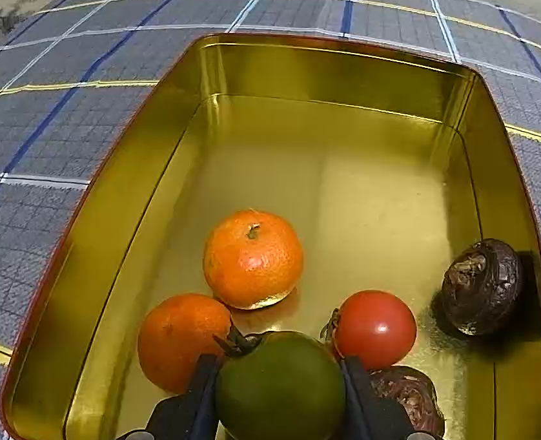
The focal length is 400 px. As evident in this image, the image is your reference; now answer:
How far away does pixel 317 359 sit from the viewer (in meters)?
0.096

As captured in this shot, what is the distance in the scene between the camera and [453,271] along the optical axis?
146 millimetres

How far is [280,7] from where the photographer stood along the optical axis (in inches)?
14.87

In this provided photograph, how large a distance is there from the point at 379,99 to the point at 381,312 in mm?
158

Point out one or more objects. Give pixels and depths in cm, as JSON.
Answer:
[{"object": "round green tomato", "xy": [279, 394], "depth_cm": 9.0}, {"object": "gold-lined red toffee tin", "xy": [512, 186], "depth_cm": 15.5}, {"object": "red tomato", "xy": [374, 329], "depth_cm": 13.1}]

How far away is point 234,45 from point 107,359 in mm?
190

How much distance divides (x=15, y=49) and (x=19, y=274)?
1.166ft

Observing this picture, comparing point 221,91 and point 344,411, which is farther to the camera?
point 221,91

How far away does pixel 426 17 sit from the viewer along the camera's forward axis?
0.374 m

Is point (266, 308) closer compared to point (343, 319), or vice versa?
point (343, 319)

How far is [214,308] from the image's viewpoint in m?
0.136

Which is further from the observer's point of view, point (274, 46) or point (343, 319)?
point (274, 46)

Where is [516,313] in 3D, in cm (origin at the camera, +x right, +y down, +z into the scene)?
(9.7, 3.4, 13.1)

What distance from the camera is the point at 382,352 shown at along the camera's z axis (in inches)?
5.10

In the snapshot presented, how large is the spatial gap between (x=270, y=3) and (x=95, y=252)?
0.347 meters

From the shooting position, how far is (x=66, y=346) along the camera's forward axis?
134 mm

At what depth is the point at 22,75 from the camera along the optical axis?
0.323m

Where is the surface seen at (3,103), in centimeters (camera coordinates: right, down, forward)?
(-24.3, -11.3, 29.3)
